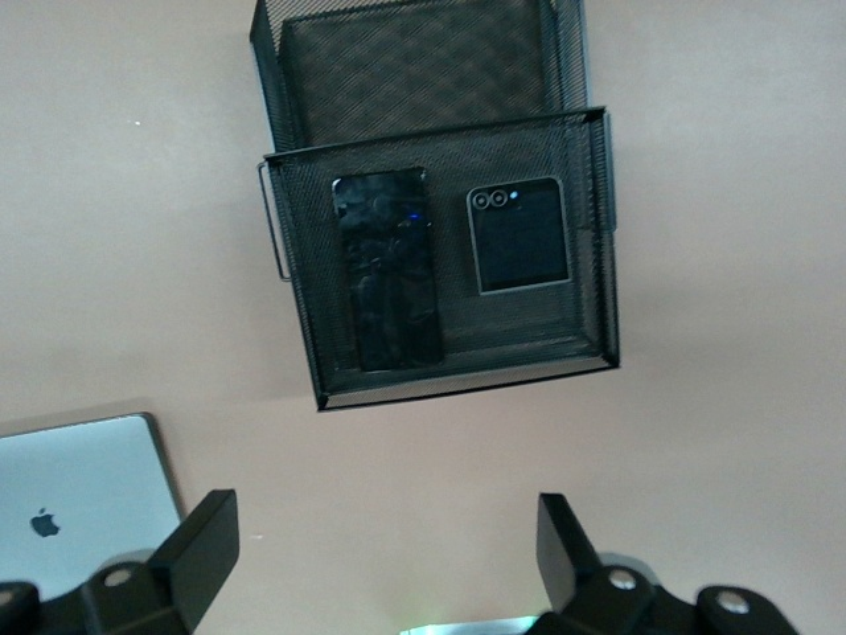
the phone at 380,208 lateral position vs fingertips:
2.2 cm to the left
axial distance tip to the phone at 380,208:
23.7 cm
